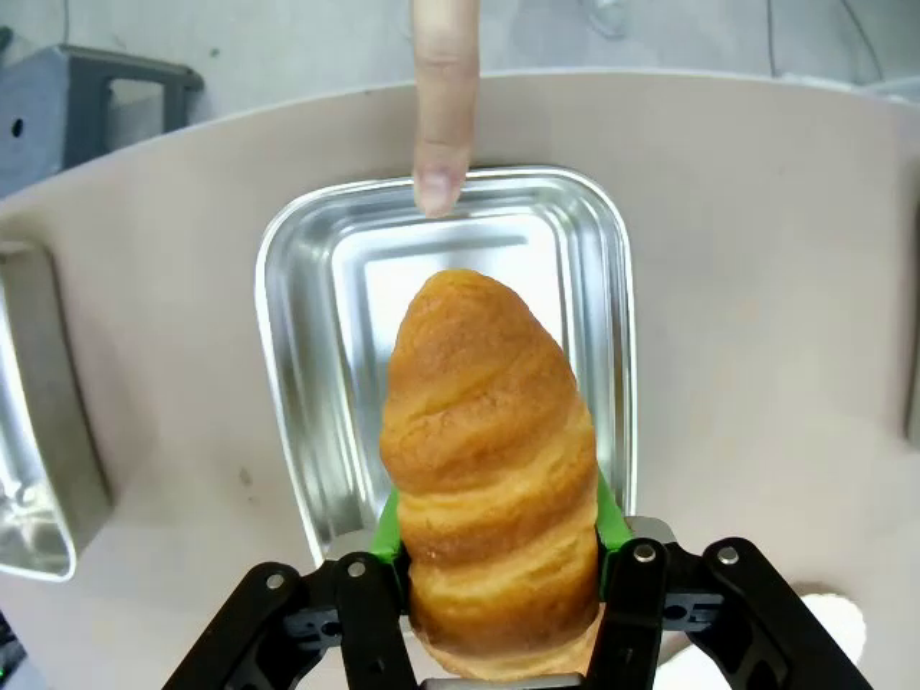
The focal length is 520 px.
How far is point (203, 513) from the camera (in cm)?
24.9
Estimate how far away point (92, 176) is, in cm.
20.4
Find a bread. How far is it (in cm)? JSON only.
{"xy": [486, 439], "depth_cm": 10.2}
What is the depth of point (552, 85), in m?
0.20
